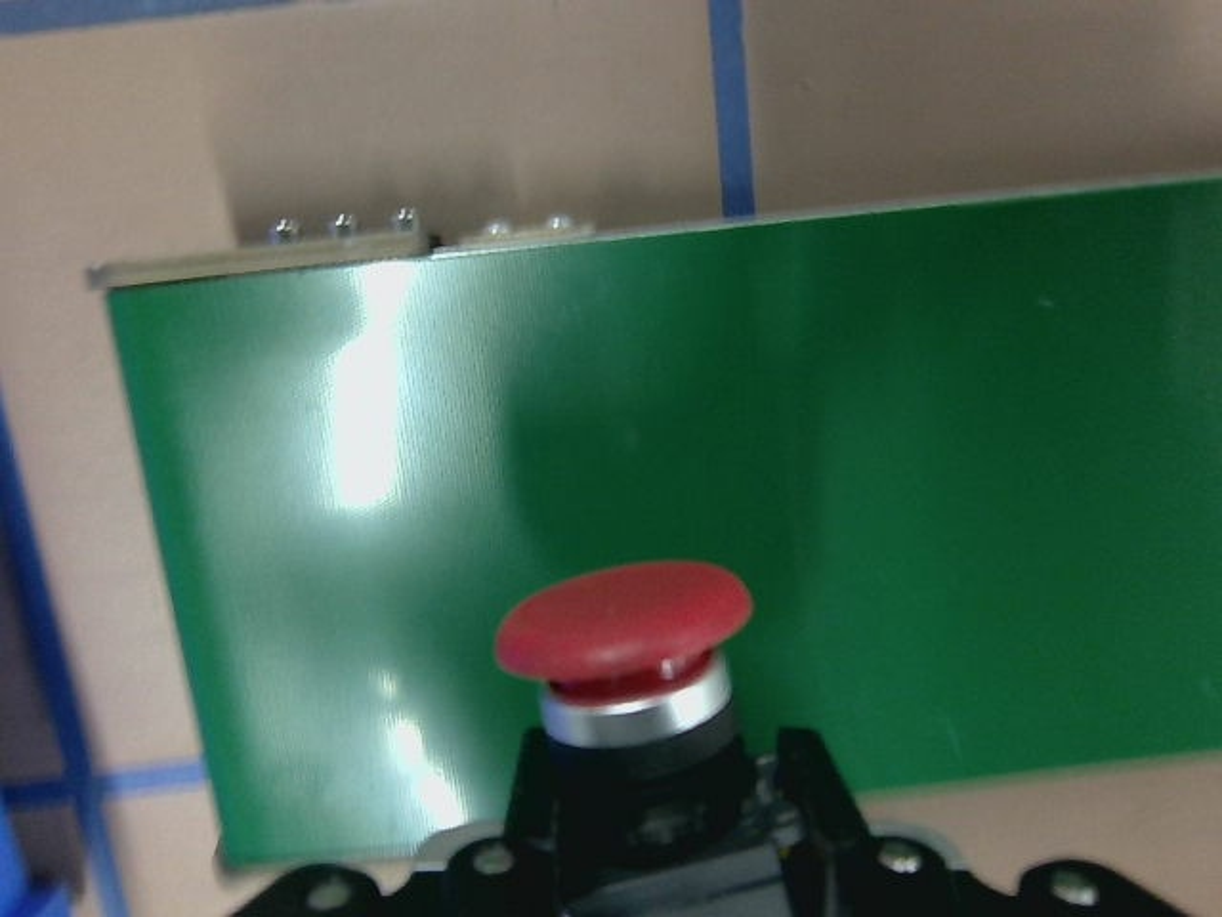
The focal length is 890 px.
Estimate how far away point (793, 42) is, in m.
0.267
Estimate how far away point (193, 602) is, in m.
0.217
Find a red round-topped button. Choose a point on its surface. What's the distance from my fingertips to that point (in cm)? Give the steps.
Where the fingertips would meet: pixel (684, 779), depth ≈ 16.0 cm
Red round-topped button: pixel (613, 625), depth ≈ 14.2 cm
Ahead = object depth − fingertip depth = 14.2 − 16.0 = -1.8 cm
Right of the fingertips ≈ -1.3 cm
Down from the fingertips ≈ -3.1 cm
Total distance = √(ahead² + right² + down²) = √((-1.8)² + (-1.3)² + (-3.1)²) = 3.8 cm
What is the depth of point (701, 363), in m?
0.212
